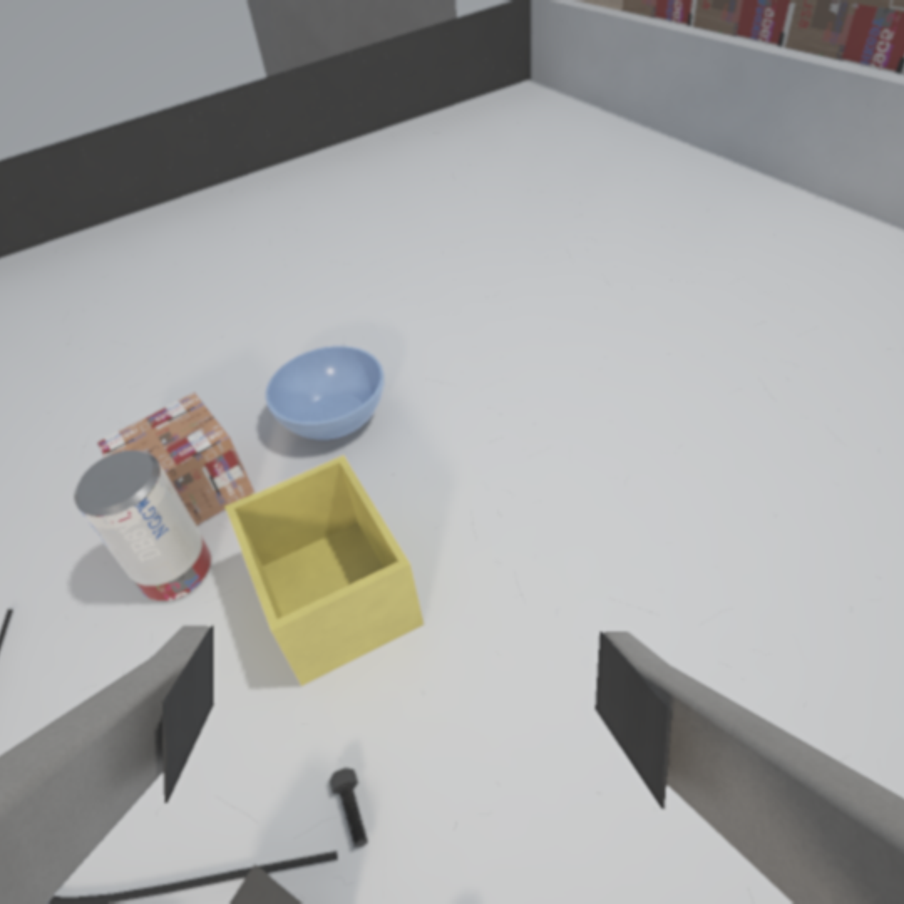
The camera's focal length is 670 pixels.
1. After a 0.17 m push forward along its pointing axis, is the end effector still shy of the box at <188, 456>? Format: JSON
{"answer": true}
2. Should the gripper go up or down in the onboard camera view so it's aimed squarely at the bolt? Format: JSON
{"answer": "down"}
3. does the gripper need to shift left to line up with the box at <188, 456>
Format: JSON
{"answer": true}
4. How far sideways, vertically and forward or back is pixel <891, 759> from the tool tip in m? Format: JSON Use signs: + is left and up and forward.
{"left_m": -0.298, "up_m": -0.155, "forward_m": 0.212}
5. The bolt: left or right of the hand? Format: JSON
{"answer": "left"}
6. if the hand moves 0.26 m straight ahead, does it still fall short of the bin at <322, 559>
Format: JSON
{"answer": true}
